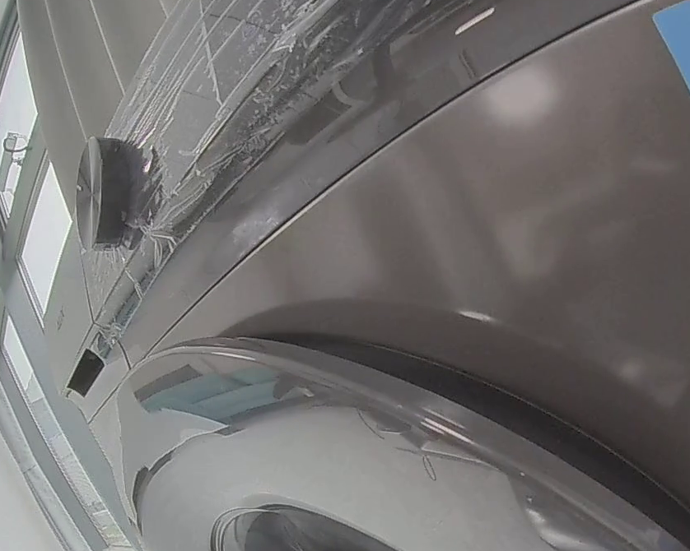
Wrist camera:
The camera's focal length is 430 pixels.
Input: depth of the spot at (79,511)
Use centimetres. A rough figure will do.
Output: The spot at (79,511) sits about 294 centimetres away.
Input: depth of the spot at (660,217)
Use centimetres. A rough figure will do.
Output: The spot at (660,217) sits about 8 centimetres away.
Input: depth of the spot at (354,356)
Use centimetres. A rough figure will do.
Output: The spot at (354,356) sits about 14 centimetres away.
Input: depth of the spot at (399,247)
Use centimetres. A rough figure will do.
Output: The spot at (399,247) sits about 13 centimetres away.
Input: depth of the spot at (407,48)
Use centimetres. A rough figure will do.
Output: The spot at (407,48) sits about 11 centimetres away.
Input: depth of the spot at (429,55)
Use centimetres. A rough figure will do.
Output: The spot at (429,55) sits about 11 centimetres away.
